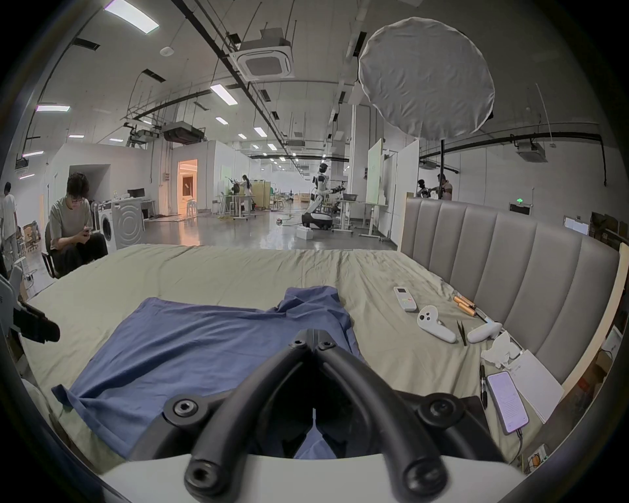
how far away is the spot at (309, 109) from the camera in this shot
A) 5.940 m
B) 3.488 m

A) 5.940 m

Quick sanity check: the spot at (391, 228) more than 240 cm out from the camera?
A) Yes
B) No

A) Yes

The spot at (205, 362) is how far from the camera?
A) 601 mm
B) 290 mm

B) 290 mm

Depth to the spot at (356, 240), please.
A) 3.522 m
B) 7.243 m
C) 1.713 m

A) 3.522 m

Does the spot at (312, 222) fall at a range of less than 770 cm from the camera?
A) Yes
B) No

A) Yes

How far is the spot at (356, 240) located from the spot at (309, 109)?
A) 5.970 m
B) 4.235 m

A) 5.970 m

